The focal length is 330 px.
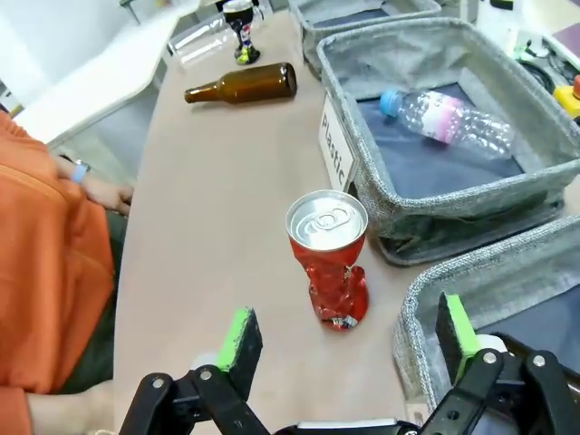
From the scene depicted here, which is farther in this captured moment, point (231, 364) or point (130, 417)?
point (231, 364)

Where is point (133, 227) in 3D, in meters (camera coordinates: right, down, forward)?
(-0.223, 0.006, 0.432)

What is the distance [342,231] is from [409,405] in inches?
6.04

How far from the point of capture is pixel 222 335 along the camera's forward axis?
1.016ft

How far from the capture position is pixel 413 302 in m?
0.191

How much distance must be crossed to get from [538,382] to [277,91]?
483mm

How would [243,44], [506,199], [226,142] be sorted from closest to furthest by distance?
[506,199]
[226,142]
[243,44]

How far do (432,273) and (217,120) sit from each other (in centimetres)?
42.6

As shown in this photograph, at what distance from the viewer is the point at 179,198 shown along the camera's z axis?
17.03 inches

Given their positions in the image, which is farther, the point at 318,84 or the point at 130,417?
the point at 318,84

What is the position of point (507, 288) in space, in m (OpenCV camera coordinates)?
(0.180, 0.055, 0.228)

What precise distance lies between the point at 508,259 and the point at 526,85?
0.218 m

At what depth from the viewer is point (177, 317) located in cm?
33.4

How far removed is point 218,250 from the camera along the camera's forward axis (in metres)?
0.367

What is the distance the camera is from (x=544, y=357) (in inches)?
2.94

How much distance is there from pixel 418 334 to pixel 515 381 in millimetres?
107

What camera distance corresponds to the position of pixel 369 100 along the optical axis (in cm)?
42.6

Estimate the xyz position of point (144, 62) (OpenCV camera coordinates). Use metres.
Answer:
(-0.430, -0.471, 0.825)

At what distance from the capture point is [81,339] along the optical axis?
0.371 meters

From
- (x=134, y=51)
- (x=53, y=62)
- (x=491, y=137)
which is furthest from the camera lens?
(x=53, y=62)

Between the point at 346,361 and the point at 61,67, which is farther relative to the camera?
the point at 61,67

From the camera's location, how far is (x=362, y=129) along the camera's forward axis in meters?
0.381

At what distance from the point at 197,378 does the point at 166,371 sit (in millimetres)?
255
